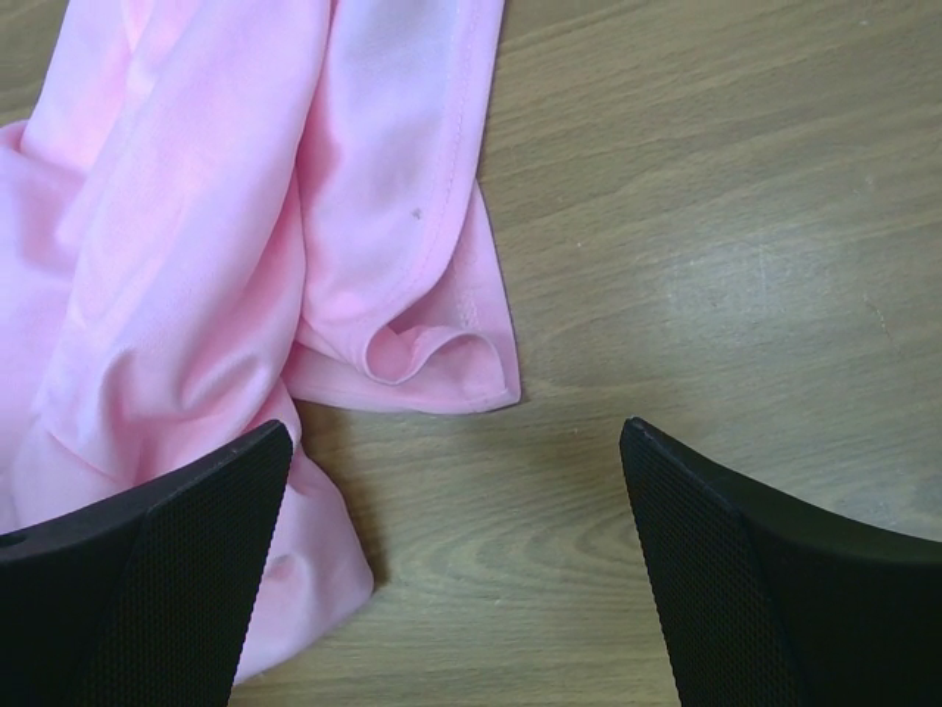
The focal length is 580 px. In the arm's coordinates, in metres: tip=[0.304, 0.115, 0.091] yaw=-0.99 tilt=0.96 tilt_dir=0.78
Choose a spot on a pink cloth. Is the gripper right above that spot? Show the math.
Pink cloth: at (243, 214)
Where the gripper would land: (515, 419)
Gap right in the image ≈ -0.085 m
Gap up in the image ≈ 0.075 m
Image right, in the arm's axes = (cos(yaw), sin(yaw)) = (cos(-0.99), sin(-0.99)) = (0.549, -0.836)
Image up, in the arm's axes = (-sin(yaw), cos(yaw)) = (0.836, 0.549)
Move = gap right × image right + gap up × image up = -0.085 × (0.549, -0.836) + 0.075 × (0.836, 0.549) = (0.016, 0.112) m
Goal = tip + move = (0.304, 0.115) + (0.016, 0.112) = (0.320, 0.227) m
Distance to move = √(0.016² + 0.112²) = 0.113 m
Lined up (within 0.02 m)? 0.113 ≥ 0.02, so no
